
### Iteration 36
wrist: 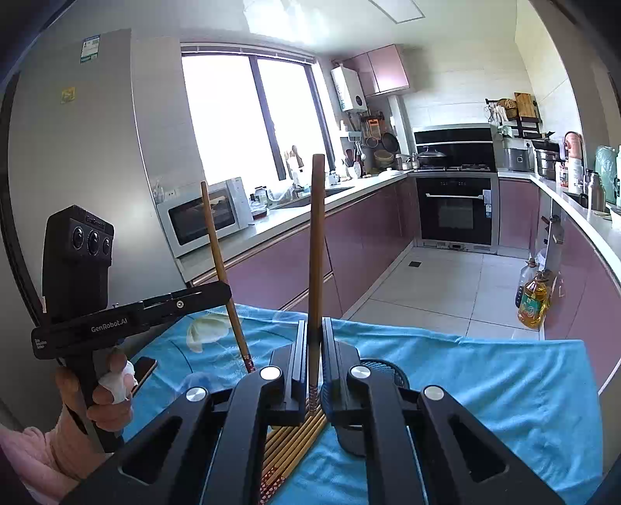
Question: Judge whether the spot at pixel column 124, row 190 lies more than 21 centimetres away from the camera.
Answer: yep

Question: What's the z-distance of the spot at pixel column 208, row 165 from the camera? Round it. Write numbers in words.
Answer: one hundred thirty-seven centimetres

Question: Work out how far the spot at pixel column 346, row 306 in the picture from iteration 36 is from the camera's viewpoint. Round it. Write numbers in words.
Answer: one hundred fifty-five centimetres


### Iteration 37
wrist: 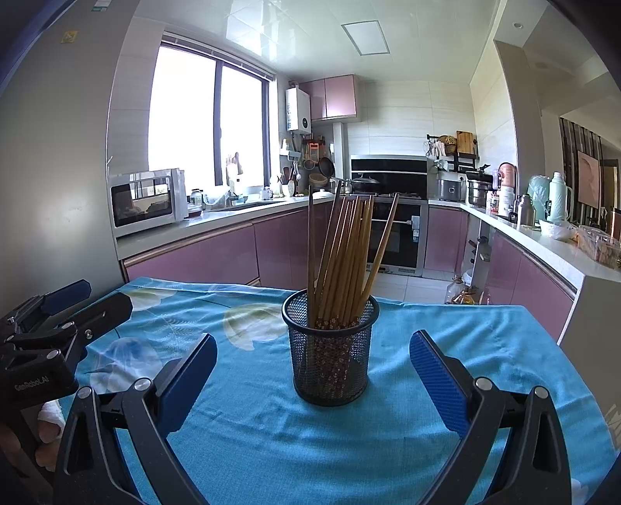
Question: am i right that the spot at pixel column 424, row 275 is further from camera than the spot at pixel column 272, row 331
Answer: yep

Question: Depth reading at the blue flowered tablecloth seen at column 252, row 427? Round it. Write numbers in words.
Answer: nineteen centimetres

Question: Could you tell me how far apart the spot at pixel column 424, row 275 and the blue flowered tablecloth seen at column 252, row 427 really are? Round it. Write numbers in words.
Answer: two hundred thirty-eight centimetres

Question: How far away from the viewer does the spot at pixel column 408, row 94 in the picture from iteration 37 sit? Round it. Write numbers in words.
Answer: two hundred seven centimetres

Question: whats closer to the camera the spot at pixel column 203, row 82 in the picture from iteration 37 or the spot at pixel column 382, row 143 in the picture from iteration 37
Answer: the spot at pixel column 203, row 82 in the picture from iteration 37

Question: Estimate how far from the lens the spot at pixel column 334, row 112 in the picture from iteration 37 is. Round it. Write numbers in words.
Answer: two hundred thirty-one centimetres

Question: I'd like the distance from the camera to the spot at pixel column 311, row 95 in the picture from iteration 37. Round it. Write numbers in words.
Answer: two hundred thirty-two centimetres

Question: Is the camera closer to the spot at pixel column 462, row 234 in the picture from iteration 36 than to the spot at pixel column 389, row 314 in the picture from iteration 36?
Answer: nope

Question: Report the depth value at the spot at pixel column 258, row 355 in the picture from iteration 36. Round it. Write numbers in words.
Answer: forty-three centimetres

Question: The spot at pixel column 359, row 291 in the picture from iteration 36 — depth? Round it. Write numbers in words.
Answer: one hundred sixty-five centimetres

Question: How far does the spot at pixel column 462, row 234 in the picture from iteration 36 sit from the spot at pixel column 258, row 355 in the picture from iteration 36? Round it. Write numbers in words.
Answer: two hundred twenty-five centimetres

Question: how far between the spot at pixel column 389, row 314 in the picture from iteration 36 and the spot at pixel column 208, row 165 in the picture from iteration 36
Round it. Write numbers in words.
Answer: one hundred fifty-eight centimetres

